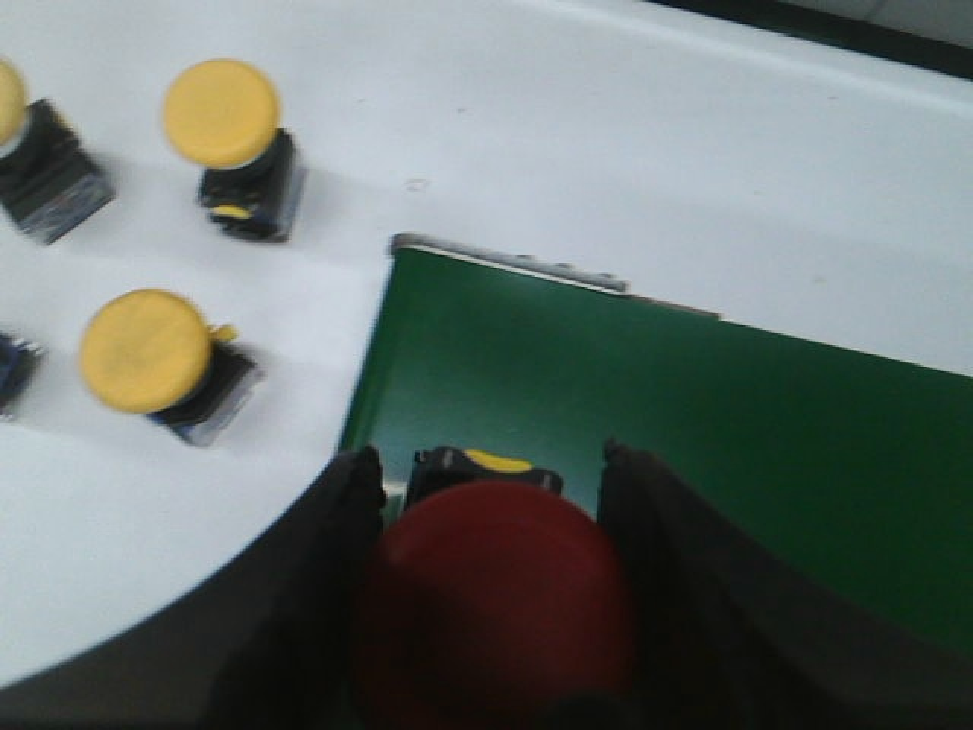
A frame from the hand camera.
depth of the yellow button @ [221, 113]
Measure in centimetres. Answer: Maybe 24.7 cm.
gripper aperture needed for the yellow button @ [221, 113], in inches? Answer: Around 1.4 in, I'd say.
